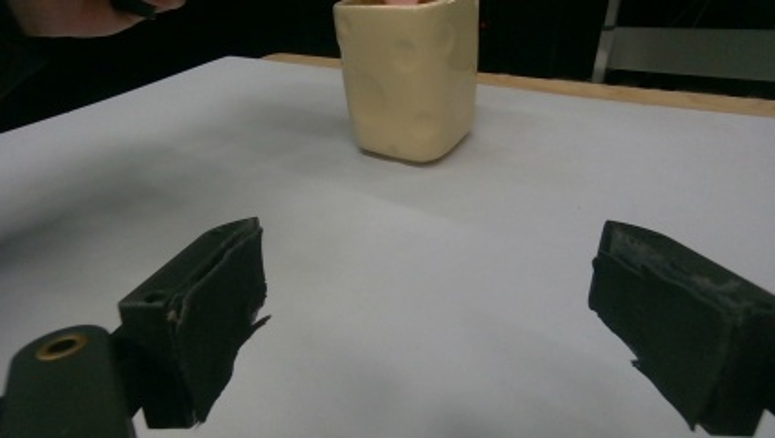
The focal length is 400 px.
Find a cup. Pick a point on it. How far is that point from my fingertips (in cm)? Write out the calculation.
Where the fingertips would meet: pixel (418, 241), depth: about 11.2 cm
Cup: pixel (408, 77), depth: about 25.8 cm
Forward = object depth - fingertip depth = 25.8 - 11.2 = 14.6 cm
Right of the fingertips: about 0.5 cm
Down from the fingertips: about -9.8 cm
Total distance = sqrt(forward^2 + right^2 + down^2) = sqrt(14.6^2 + 0.5^2 + (-9.8)^2) = 17.6 cm
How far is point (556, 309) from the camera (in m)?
0.185
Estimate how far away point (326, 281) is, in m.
0.214
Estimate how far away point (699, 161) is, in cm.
27.1
